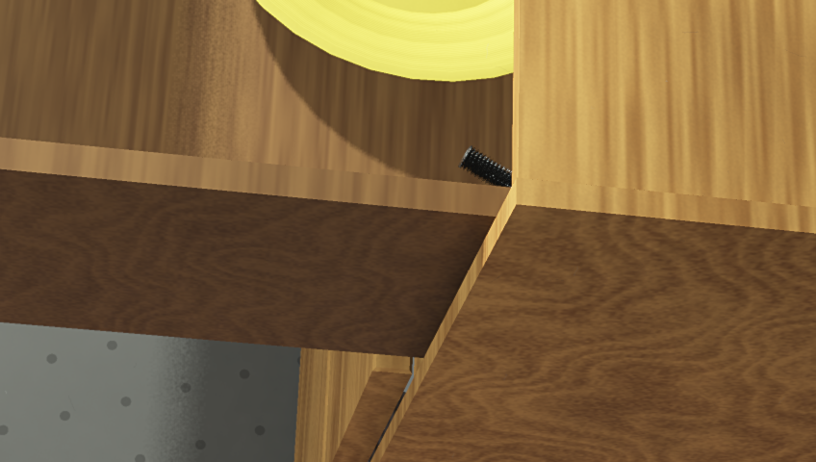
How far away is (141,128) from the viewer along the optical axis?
0.52m

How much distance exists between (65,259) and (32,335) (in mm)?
347

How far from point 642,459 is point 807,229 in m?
0.18

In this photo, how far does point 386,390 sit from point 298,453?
227 millimetres

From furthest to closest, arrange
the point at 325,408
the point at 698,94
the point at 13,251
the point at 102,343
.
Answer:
the point at 102,343, the point at 325,408, the point at 13,251, the point at 698,94

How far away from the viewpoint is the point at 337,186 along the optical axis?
1.343 ft

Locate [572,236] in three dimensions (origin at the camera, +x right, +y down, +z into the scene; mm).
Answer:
(37, 1, 393)

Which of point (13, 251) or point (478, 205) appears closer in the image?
point (478, 205)

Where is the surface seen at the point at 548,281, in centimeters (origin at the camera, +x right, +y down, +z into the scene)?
(3.4, 1.2, 41.8)

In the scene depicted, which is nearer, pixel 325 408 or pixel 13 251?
pixel 13 251

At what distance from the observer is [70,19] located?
0.53 metres

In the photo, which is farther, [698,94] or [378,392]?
[378,392]

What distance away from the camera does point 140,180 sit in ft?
1.32

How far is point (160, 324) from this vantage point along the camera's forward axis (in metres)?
0.49

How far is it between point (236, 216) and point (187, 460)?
1.221 feet

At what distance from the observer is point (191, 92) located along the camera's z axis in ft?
1.73

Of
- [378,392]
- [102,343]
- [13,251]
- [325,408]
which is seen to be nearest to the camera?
[13,251]

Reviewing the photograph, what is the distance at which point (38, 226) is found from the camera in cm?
42.8

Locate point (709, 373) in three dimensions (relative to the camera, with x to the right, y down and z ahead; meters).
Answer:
(0.083, 0.039, 0.476)

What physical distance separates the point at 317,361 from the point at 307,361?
48mm

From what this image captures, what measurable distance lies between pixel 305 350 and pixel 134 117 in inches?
10.31

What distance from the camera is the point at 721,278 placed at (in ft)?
1.35

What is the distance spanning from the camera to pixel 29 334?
2.563 ft
